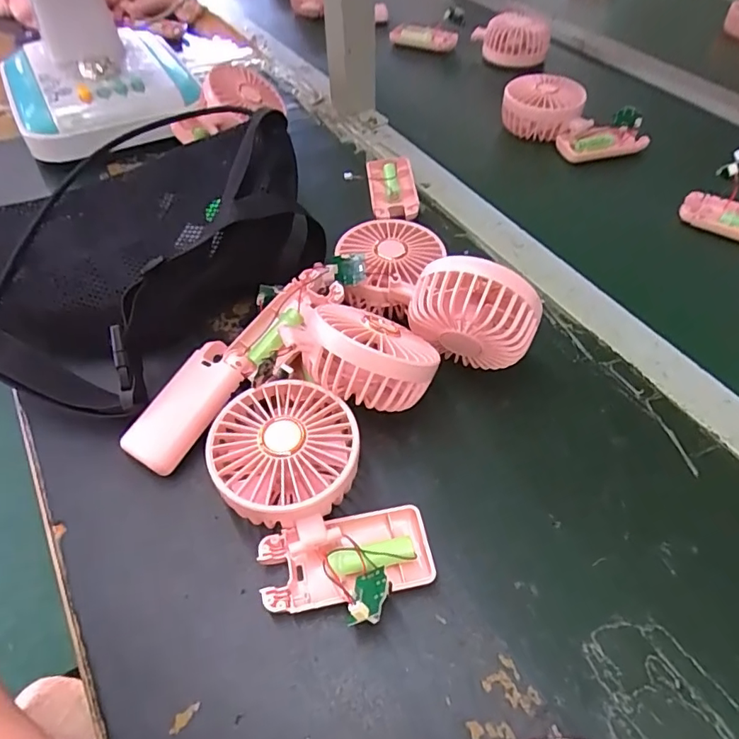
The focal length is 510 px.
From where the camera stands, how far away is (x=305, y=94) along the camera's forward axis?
598 millimetres

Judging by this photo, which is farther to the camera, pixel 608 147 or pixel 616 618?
pixel 608 147

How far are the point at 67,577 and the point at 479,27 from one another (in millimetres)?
704

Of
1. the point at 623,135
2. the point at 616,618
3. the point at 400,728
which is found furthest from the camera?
the point at 623,135

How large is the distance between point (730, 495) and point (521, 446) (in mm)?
129

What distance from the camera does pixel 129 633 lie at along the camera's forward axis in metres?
0.280

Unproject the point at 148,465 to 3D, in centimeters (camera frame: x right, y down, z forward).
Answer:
(-14.1, 6.1, 32.5)

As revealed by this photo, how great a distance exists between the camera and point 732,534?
0.305 m

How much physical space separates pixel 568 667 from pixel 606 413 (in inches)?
6.46

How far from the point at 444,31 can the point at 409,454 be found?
58.0 centimetres

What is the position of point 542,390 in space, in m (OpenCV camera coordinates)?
(0.124, 0.015, 0.366)

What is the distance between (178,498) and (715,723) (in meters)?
0.312

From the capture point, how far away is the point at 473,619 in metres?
0.280

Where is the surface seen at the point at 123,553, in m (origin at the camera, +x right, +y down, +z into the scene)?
(-0.146, 0.109, 0.302)

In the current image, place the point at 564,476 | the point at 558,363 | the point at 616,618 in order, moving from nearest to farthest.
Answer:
the point at 616,618
the point at 564,476
the point at 558,363

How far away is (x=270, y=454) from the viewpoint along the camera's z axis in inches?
11.46

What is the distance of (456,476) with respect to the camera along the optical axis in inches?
12.99

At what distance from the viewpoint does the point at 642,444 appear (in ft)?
1.115

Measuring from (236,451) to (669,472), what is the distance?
27.3 cm

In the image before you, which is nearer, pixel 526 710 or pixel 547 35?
pixel 526 710

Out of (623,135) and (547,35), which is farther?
(547,35)

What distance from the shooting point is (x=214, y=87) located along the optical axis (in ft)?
1.687

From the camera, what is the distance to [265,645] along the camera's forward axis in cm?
27.4
